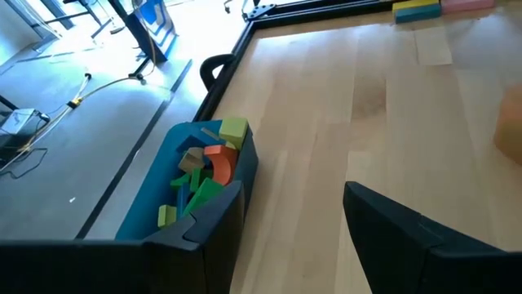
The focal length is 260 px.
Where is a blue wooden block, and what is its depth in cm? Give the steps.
Pixel: (183, 192)
Edges: (176, 216), (187, 182)
Size in the image = √((187 - 176)² + (216 - 182)²) = 36 px
True size ≈ 4.5 cm
Distance from the camera = focal length × true size / size in the image = 260 × 4.5 / 36 = 32.5 cm
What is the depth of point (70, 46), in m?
3.649
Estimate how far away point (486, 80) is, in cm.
35.9
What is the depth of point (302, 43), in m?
0.548
